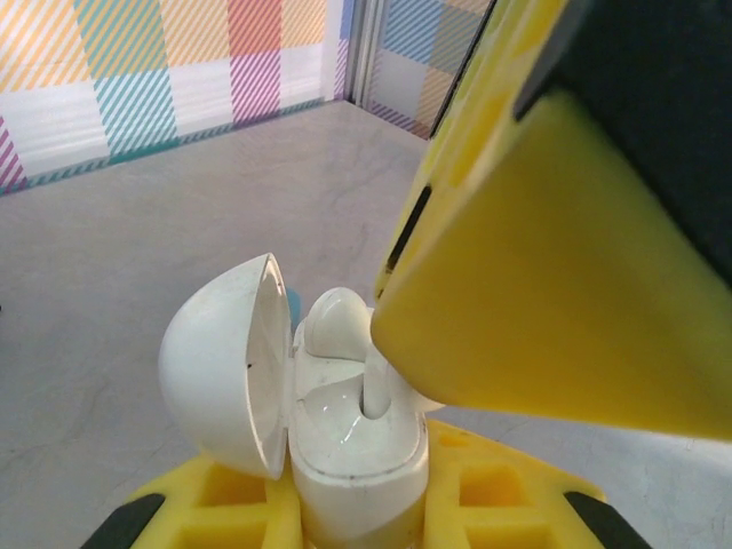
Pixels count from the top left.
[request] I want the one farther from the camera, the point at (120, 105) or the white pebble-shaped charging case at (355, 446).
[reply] the point at (120, 105)
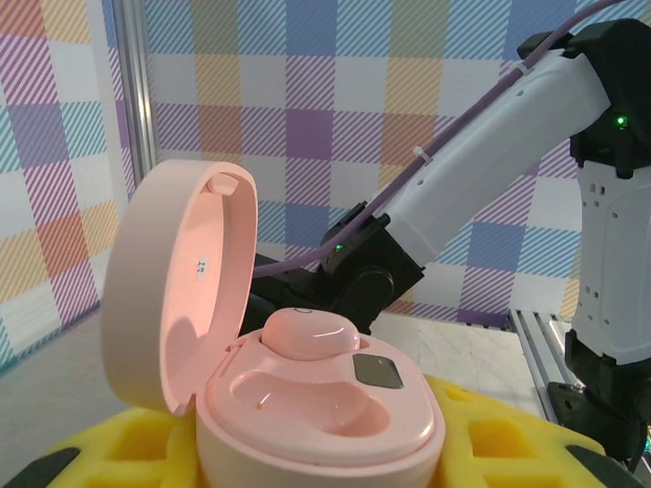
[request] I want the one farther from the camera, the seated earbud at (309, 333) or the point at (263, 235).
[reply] the point at (263, 235)
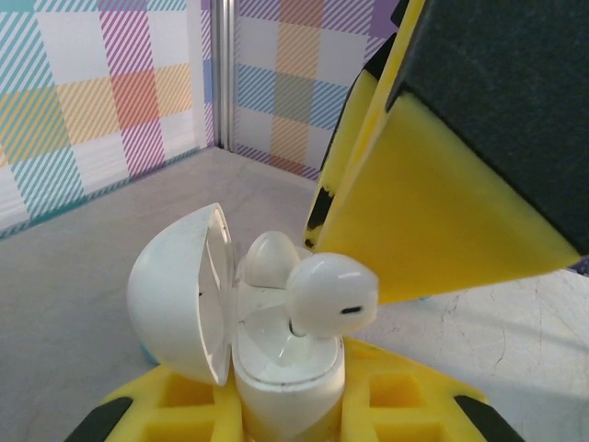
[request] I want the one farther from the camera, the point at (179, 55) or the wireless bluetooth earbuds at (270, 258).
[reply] the point at (179, 55)
